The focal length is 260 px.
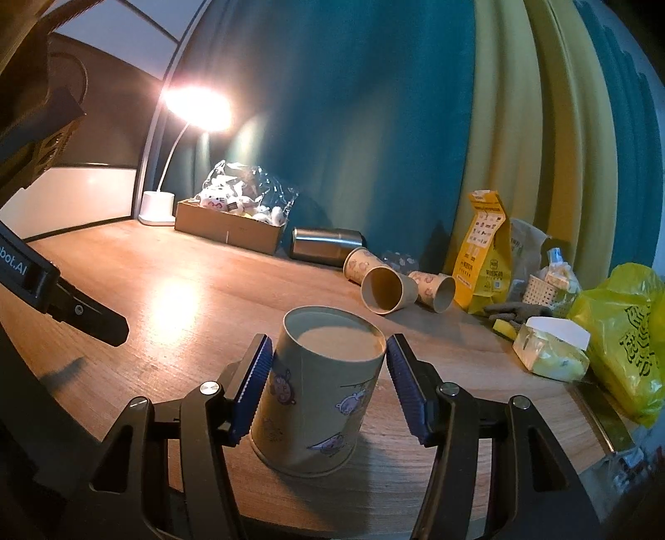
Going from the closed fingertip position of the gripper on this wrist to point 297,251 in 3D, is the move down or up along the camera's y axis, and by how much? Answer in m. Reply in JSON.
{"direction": "up", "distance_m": 0.081}

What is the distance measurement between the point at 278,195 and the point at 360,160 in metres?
0.221

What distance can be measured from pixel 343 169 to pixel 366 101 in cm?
19.5

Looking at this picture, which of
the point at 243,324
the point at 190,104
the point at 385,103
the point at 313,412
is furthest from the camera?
the point at 385,103

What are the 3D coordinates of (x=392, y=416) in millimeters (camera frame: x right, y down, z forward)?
(50, 114, 175)

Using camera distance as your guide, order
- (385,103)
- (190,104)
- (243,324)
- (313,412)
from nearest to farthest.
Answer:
(313,412) < (243,324) < (190,104) < (385,103)

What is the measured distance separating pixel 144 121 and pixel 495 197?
2.679ft

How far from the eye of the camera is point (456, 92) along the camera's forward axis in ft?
1.689

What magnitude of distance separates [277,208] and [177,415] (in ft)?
1.831

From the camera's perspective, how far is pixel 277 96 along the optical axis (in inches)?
20.63

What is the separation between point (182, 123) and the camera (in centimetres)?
51.9

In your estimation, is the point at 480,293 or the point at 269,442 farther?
the point at 480,293

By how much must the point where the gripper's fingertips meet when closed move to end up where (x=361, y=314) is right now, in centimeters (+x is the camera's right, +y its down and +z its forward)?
(4.5, 2.4, 23.4)

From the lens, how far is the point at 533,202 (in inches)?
21.78

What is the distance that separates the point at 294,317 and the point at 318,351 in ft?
0.082

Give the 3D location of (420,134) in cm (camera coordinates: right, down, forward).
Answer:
(23.5, -35.3, 56.2)

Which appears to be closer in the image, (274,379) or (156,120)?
(274,379)

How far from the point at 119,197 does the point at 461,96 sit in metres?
0.929

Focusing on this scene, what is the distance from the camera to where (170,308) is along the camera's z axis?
234mm

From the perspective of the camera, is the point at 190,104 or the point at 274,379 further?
the point at 190,104

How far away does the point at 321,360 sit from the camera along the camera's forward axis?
0.319ft

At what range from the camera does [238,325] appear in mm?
250

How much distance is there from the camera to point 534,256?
0.445 meters

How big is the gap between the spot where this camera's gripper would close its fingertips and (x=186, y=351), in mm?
136

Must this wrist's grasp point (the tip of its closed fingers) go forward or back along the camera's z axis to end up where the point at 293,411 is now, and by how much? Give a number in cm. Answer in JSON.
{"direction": "back", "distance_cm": 2.5}

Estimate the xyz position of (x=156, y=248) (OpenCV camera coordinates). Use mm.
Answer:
(-303, -41, 374)

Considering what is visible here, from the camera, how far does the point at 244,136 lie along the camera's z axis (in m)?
0.555
